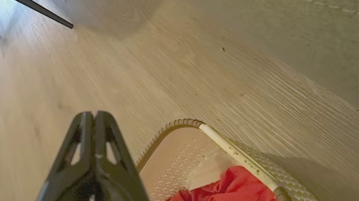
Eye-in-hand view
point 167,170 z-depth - 51.0 cm.
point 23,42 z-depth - 137.6 cm.
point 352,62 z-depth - 18.9 cm.
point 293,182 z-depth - 43.1 cm.
